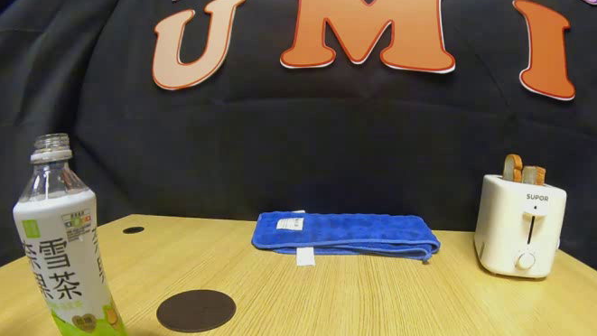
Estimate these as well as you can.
I'd like the distance from the camera to the point at (463, 302). Round it.
29 centimeters.
Kindly provide the distance between the point at (397, 206) and the point at (187, 195). Round it.
57 centimeters.
Between the point at (496, 175) and the point at (184, 50), which is further from where the shot was taken?
The point at (184, 50).
How far off is the point at (184, 50) from the point at (496, 175)? Round it.
89 centimeters.
Range to the point at (187, 195)? Round it.
79 centimeters.
